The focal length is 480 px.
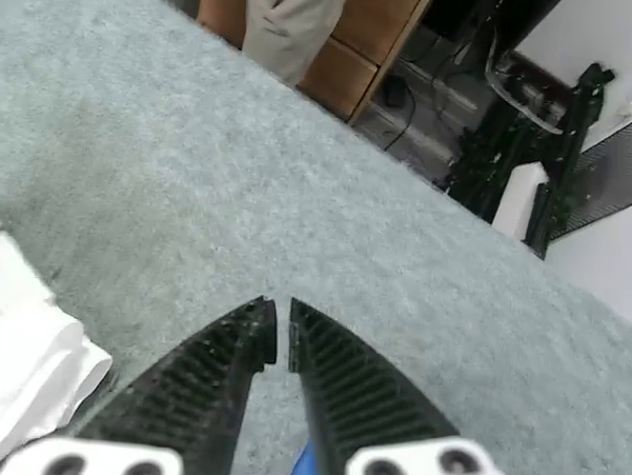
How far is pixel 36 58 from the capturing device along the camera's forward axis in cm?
34.9

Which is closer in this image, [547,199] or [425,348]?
[425,348]

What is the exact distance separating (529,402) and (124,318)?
0.967 feet

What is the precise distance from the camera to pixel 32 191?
31.4cm

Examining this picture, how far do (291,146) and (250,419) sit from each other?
0.203 meters

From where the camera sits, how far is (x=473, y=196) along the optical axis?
1.073m

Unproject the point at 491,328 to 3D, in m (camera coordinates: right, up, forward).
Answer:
(0.135, -0.070, 0.374)

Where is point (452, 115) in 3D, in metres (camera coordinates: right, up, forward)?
(0.377, 0.337, 1.326)

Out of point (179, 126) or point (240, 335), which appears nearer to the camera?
point (240, 335)

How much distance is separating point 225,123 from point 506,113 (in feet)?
3.480

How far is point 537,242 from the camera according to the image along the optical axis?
2.876 ft

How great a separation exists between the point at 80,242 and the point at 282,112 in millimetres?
182

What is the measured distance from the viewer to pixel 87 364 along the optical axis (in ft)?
0.949

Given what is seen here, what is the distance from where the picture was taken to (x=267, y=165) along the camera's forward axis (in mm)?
369

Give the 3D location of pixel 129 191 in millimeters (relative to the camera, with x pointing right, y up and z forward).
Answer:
(-130, 32, 331)

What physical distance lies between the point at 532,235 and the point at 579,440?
58.6 cm

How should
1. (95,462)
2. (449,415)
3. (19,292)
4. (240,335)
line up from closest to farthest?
(95,462), (240,335), (19,292), (449,415)

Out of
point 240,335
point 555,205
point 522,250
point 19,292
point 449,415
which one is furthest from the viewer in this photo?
point 555,205

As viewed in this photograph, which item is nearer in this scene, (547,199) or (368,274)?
(368,274)

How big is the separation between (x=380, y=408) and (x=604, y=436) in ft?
1.202

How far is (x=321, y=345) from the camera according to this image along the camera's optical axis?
0.109 meters

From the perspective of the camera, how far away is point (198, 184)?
0.348m

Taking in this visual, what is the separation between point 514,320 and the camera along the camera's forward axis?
1.250 feet
